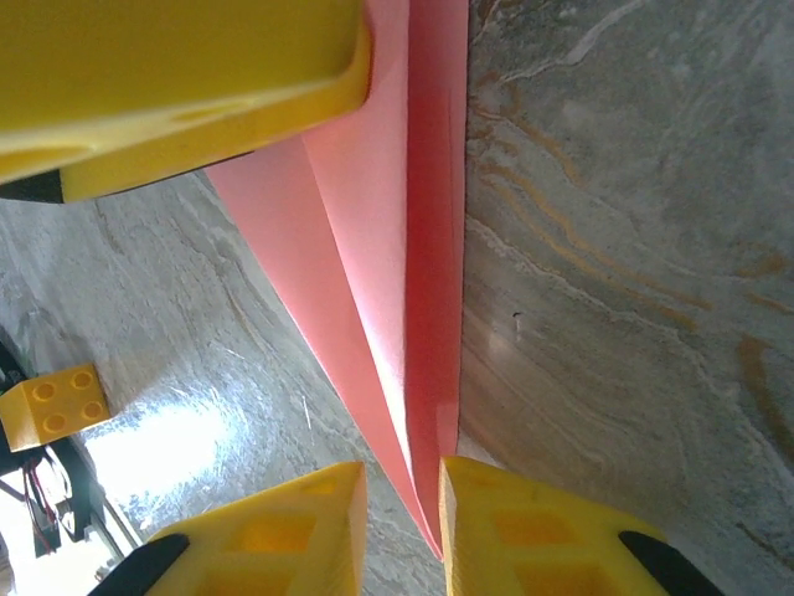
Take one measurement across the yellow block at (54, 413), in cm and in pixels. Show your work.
Actual span ≈ 3.2 cm
Edge pixels: (42, 376), (62, 437)
Apparent span = √((62 - 42)² + (437 - 376)²) = 64 px
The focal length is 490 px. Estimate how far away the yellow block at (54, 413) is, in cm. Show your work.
Distance from the camera = focal length × actual span / apparent span = 490 × 3.2 / 64 = 24.5 cm
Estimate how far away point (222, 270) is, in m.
0.15
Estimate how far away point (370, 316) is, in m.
0.11
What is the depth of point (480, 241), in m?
0.09
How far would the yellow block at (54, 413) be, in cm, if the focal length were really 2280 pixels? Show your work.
Distance from the camera = focal length × actual span / apparent span = 2280 × 3.2 / 64 = 114.0 cm
